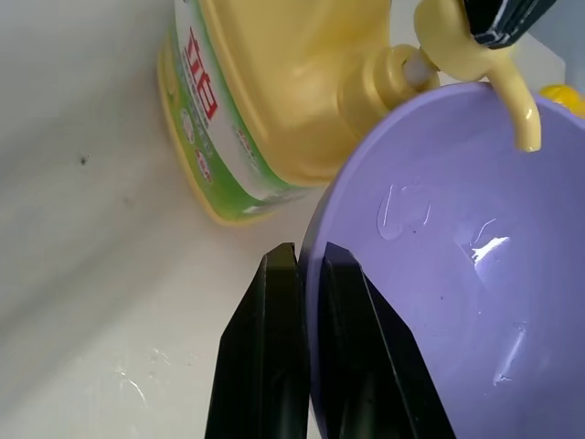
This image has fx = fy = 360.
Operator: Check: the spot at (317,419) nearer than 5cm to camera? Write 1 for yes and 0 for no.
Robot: 0
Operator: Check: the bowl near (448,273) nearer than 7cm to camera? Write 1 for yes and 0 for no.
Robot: 0
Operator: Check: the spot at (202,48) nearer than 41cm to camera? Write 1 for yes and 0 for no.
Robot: 1
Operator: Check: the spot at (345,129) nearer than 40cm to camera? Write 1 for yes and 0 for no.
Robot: 1
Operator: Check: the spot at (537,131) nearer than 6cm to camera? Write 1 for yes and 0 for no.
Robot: 0
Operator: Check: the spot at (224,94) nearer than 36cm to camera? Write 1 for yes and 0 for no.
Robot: 1
